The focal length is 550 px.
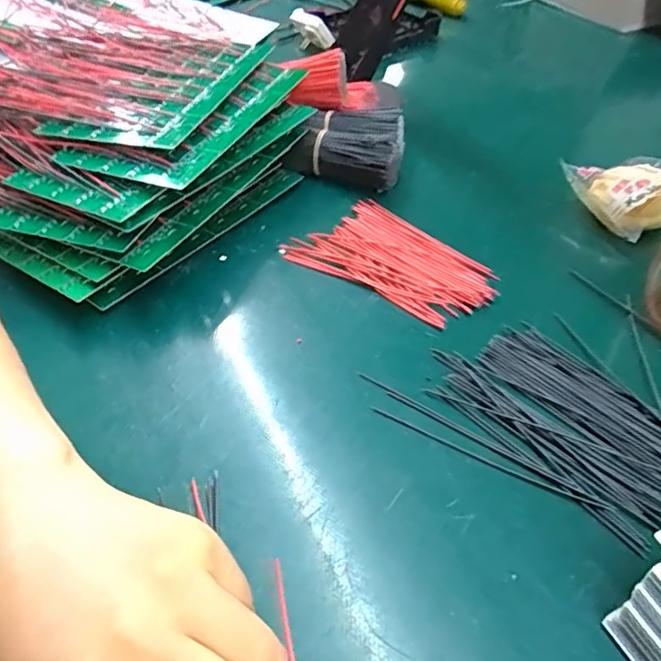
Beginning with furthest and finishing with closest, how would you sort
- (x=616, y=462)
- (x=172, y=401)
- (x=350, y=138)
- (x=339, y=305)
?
(x=350, y=138), (x=339, y=305), (x=172, y=401), (x=616, y=462)

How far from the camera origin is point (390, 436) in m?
0.279

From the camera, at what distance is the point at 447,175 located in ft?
1.458

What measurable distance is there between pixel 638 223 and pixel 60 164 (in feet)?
1.253

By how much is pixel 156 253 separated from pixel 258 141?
0.126 meters

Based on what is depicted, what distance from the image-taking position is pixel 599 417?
0.922ft

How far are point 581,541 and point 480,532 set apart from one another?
43 mm

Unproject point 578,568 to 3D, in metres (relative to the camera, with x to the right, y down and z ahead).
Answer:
(0.103, 0.099, 0.231)

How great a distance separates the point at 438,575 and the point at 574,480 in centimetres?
8.1

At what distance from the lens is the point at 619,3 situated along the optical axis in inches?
27.49

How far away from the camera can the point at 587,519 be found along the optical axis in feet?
0.808

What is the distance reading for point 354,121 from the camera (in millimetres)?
456

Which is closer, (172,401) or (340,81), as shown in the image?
(172,401)

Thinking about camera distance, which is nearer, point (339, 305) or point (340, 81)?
point (339, 305)

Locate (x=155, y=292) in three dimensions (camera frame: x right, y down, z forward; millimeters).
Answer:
(-114, -25, 357)

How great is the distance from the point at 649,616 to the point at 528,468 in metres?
0.078

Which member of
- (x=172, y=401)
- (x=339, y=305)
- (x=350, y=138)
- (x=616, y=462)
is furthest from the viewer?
(x=350, y=138)

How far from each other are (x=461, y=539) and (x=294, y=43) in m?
0.634

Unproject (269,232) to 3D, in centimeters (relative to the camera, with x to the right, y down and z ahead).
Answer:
(-4.4, -7.0, 39.6)

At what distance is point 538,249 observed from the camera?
0.388m

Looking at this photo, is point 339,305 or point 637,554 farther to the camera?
point 339,305

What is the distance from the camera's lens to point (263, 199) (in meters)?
0.427

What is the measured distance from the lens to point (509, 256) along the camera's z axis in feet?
1.256
